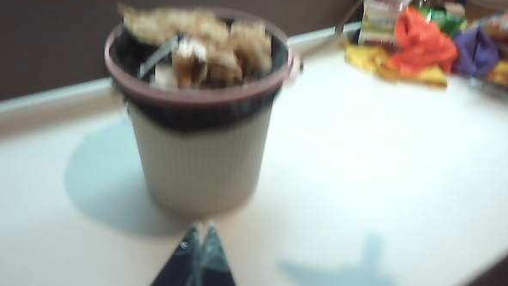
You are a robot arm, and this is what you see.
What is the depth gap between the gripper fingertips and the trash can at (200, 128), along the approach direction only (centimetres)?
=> 31.1
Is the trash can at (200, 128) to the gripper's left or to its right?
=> left
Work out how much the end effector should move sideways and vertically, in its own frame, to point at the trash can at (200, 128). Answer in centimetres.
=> 4.2 left and 18.6 down
